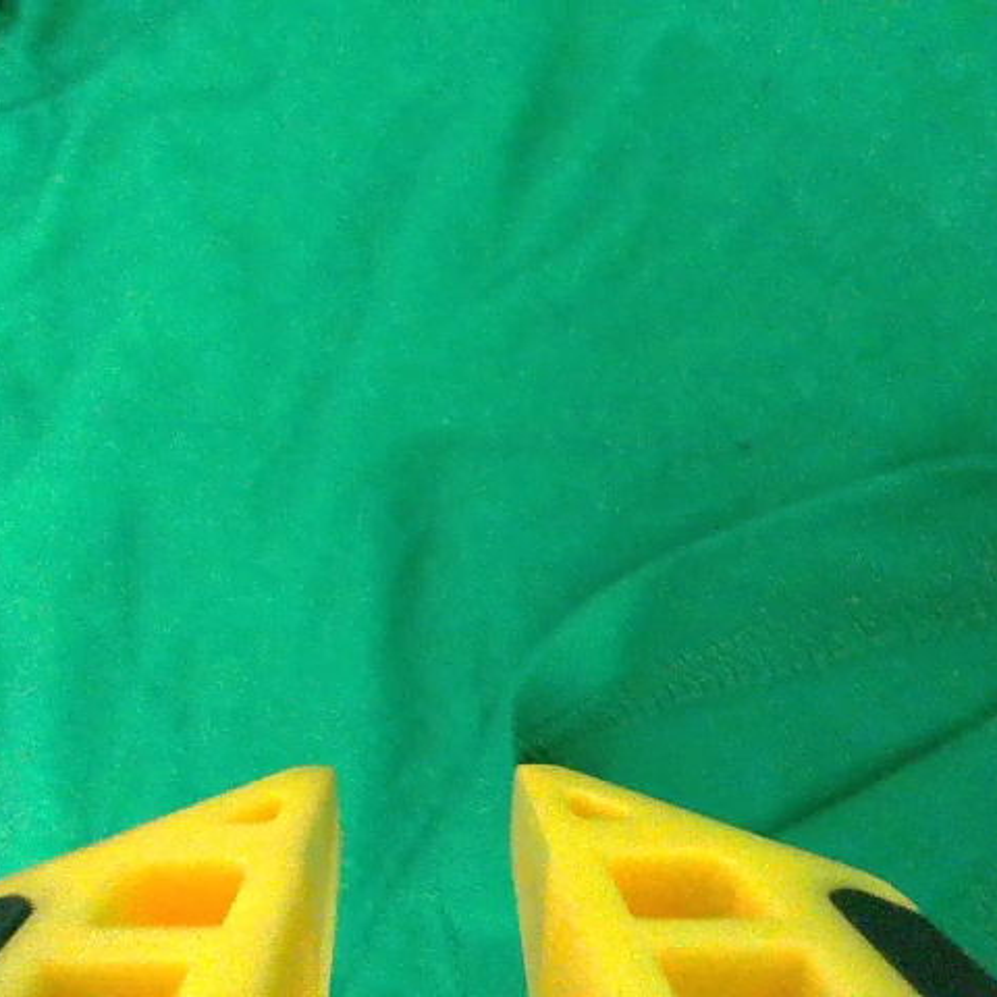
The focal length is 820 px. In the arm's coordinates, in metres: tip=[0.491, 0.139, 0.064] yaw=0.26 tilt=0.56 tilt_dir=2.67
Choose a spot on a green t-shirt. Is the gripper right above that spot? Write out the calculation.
Green t-shirt: at (412, 395)
Spot straight below the gripper: (540, 689)
Offset right in the image ≈ -0.021 m
Offset up in the image ≈ 0.048 m
Image right, in the arm's axes = (cos(yaw), sin(yaw)) = (cos(0.26), sin(0.26)) = (0.966, 0.257)
Image up, in the arm's axes = (-sin(yaw), cos(yaw)) = (-0.257, 0.966)
Move = offset right * image right + offset up * image up = -0.021 * (0.966, 0.257) + 0.048 * (-0.257, 0.966) = (-0.033, 0.041) m
Target = tip + move = (0.491, 0.139) + (-0.033, 0.041) = (0.458, 0.180) m
Distance to move = sqrt((-0.033)^2 + 0.041^2) = 0.053 m
Lined up (within 0.02 m)? 0.053 >= 0.02, so no
